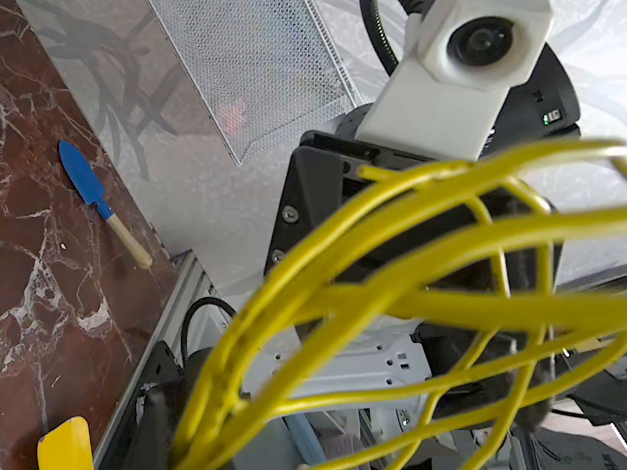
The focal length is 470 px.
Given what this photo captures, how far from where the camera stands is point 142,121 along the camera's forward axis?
0.74 m

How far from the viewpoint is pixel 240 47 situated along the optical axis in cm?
67.1

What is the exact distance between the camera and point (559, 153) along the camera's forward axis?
0.280 feet

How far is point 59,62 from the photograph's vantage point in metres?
0.69

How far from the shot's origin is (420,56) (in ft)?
0.63

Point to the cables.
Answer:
(600, 307)

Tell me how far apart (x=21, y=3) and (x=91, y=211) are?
0.38 meters

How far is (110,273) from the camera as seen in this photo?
60.8cm

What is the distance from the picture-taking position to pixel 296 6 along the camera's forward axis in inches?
25.34

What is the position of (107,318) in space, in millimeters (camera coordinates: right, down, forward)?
(-266, 103, 578)

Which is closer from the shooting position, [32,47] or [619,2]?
[32,47]

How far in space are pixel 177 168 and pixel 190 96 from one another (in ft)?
0.41

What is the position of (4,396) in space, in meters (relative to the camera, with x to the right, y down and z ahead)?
(-0.290, 0.147, 0.404)

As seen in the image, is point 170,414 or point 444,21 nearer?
point 444,21

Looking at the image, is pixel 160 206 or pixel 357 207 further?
pixel 160 206

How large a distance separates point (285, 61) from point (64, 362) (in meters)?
0.48

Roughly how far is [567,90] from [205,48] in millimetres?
508

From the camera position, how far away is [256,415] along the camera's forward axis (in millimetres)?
71
